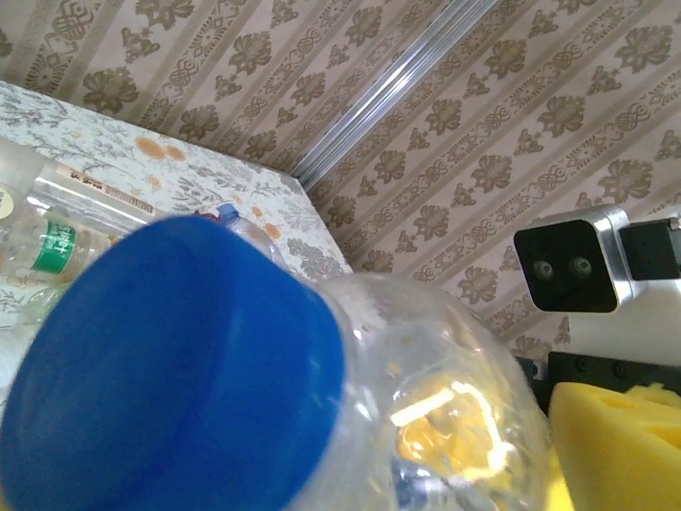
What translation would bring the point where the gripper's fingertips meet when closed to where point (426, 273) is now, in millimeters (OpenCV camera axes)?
(149, -3, 670)

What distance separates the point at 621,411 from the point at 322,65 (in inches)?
27.75

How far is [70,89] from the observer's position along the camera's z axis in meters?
0.499

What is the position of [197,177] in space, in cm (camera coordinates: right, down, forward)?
(-20.8, -11.2, 58.5)

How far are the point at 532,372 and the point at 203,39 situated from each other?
552mm

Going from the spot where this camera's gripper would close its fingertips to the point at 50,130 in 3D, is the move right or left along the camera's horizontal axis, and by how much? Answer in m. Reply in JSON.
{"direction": "left", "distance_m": 0.315}

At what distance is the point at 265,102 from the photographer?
68.5cm

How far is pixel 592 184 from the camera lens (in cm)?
63.1

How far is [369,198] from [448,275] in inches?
8.65

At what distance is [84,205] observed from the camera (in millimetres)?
345

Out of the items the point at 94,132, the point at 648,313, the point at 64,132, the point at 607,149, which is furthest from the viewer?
the point at 607,149

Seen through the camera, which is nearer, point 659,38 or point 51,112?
point 51,112

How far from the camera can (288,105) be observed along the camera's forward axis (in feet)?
2.366

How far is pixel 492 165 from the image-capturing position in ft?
2.323

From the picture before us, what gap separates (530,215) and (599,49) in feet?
0.885

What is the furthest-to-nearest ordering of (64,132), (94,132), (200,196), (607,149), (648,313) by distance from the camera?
(607,149) → (200,196) → (94,132) → (64,132) → (648,313)

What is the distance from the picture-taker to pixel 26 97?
1.447ft

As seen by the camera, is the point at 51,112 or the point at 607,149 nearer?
the point at 51,112

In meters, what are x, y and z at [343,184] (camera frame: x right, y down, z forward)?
(-0.002, -0.148, 0.862)

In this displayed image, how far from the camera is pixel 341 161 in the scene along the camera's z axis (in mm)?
866

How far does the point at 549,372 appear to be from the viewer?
187mm

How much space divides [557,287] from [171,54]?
21.49 inches

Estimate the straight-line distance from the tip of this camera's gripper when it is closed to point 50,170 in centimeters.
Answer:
35.1

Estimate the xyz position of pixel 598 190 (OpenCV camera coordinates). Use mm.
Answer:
(388, -101, 627)

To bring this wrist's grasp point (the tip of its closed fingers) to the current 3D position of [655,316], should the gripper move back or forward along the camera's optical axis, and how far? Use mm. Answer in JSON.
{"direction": "forward", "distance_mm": 72}

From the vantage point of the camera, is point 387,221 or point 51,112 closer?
point 51,112

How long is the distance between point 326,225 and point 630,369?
0.750 metres
